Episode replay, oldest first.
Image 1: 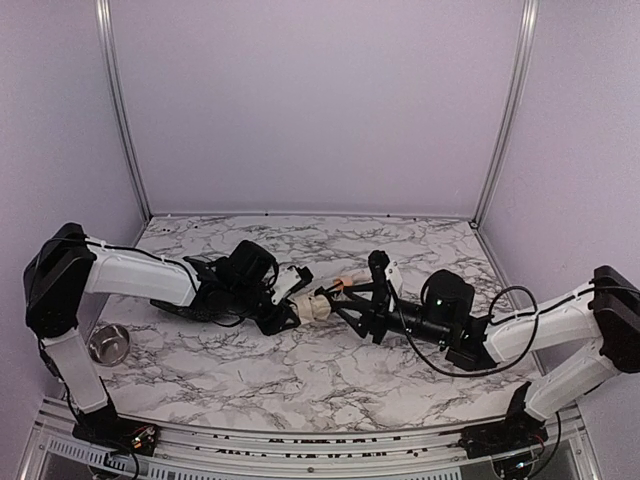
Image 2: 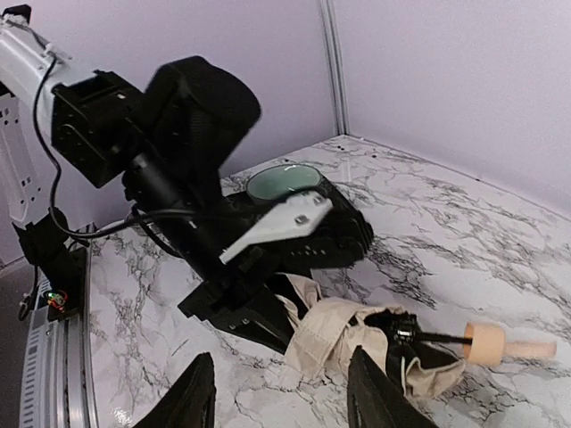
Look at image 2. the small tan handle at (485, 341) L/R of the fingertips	Right
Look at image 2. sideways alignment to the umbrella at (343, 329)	Right: 4 cm
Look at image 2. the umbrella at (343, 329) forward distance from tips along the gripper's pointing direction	8 cm
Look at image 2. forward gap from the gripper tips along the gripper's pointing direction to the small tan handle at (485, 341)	4 cm
